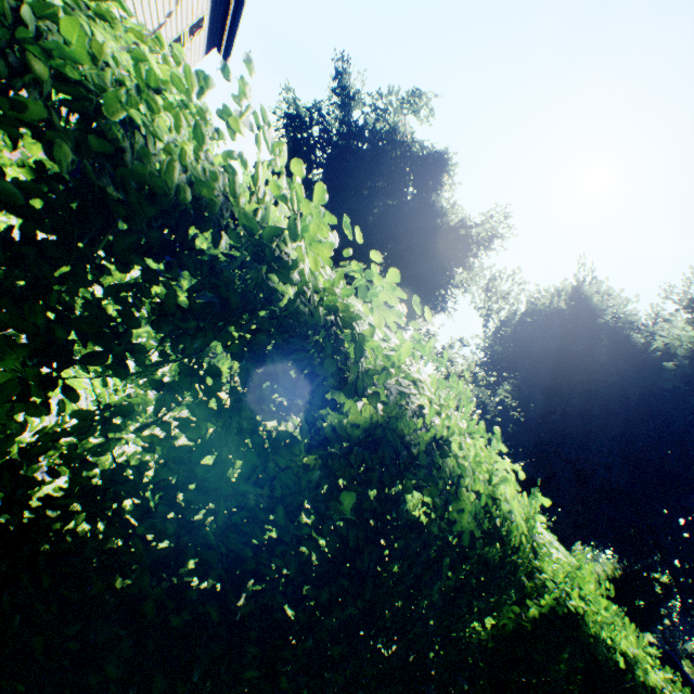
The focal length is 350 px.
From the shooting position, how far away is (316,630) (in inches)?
60.8

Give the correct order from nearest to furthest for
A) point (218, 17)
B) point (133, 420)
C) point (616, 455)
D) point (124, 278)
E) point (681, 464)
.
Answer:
1. point (124, 278)
2. point (133, 420)
3. point (218, 17)
4. point (681, 464)
5. point (616, 455)

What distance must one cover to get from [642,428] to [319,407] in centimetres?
2399

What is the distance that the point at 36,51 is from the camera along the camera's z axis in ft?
2.21

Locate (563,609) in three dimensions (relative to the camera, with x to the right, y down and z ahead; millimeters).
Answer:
(1792, 2179, 2875)

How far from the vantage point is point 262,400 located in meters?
1.17

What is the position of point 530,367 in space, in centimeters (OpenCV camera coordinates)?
(1150, 126, 2172)

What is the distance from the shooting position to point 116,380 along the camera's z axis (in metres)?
1.93

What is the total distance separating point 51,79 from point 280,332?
81 cm

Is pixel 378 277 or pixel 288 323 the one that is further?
pixel 378 277

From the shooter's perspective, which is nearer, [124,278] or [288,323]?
[288,323]

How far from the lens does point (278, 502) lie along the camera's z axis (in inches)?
60.1

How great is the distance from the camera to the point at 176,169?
2.74 feet

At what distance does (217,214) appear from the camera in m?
0.98

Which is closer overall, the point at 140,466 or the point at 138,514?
the point at 138,514

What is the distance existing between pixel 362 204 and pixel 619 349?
24.7m

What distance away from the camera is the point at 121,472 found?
129 cm

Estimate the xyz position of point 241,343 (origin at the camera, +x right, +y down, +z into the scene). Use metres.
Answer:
(-0.34, -0.01, 1.13)

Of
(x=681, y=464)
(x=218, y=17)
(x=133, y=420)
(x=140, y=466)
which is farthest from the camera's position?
(x=681, y=464)

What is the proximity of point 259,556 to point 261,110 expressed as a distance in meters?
1.39

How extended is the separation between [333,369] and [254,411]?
32cm

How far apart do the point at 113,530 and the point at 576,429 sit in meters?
23.8

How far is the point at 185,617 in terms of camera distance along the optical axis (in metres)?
1.18
